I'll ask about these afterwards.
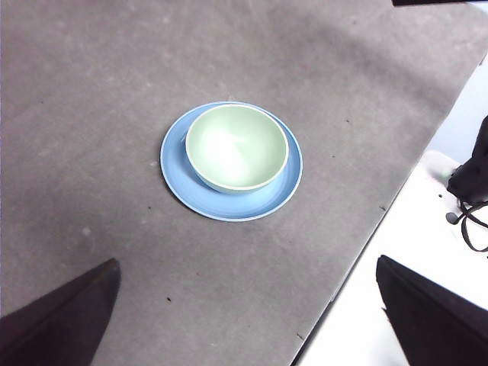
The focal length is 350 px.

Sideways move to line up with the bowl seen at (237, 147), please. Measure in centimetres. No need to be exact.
left 2
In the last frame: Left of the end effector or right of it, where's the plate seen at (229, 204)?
left
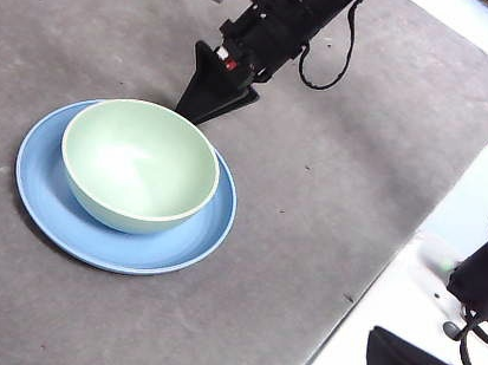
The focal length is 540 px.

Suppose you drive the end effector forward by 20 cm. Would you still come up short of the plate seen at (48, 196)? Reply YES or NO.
YES
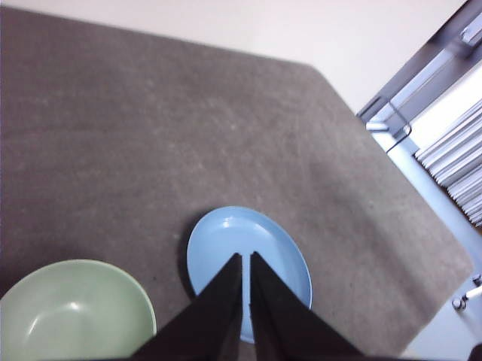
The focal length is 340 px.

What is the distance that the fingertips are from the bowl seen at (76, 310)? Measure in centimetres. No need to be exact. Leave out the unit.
30
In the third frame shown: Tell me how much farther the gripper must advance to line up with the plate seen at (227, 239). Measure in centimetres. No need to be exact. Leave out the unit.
34
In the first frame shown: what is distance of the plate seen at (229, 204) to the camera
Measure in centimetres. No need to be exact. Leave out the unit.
47
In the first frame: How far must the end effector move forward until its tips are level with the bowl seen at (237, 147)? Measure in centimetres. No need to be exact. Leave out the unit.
39
